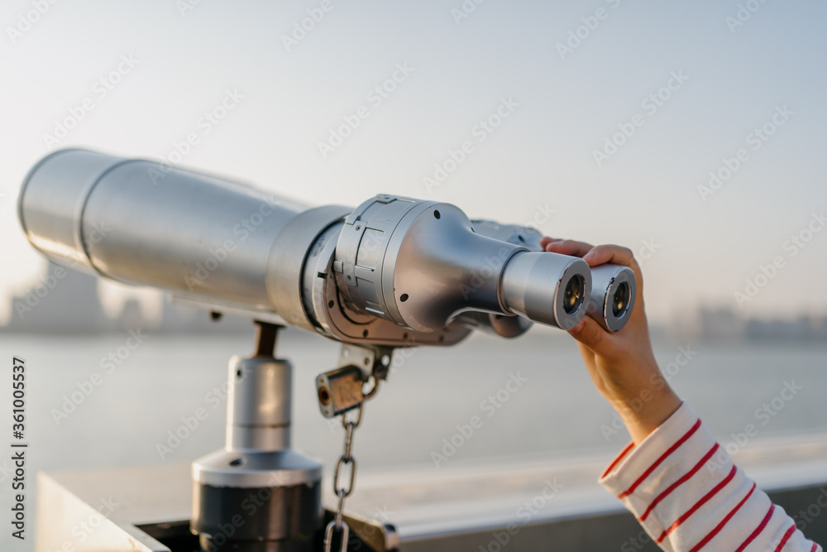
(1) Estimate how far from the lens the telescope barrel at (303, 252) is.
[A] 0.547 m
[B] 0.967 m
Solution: [B]
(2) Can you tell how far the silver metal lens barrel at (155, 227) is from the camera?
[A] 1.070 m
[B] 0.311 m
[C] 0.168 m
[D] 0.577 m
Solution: [A]
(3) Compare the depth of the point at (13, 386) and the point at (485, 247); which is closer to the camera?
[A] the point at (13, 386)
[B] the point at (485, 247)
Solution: [B]
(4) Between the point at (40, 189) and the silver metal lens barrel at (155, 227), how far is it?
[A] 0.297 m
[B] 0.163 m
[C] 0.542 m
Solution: [B]
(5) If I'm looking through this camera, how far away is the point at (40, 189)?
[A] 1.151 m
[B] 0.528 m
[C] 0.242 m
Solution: [A]
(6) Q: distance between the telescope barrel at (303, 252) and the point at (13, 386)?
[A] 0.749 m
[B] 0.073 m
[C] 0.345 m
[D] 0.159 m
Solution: [C]
